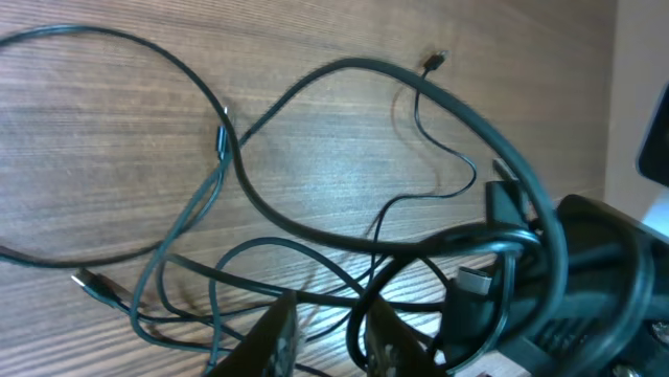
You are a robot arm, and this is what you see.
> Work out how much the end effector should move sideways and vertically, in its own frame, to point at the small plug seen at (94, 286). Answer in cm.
Left: 13.8 centimeters and down: 6.3 centimeters.
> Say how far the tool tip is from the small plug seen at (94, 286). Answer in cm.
17.1 centimeters.
